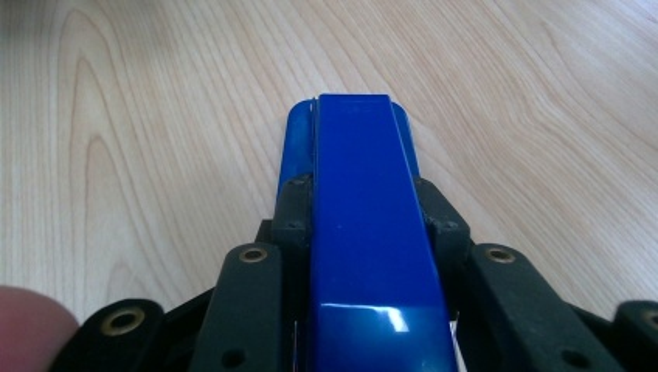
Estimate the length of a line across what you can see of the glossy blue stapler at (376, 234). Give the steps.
True span ≈ 2.5 cm
Opposite edges: (310, 246), (424, 226)
Span in pixels = √((424 − 310)² + (246 − 226)²) = 116 px
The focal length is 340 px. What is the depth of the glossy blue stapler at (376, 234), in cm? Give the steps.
Depth = focal length × true span ÷ span in pixels = 340 × 2.5 ÷ 116 = 7.3 cm
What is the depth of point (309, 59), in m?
0.163
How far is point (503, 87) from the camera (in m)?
0.156
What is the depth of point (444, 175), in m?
0.135
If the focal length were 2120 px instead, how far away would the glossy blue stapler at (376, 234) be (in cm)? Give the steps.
Depth = focal length × true span ÷ span in pixels = 2120 × 2.5 ÷ 116 = 45.7 cm
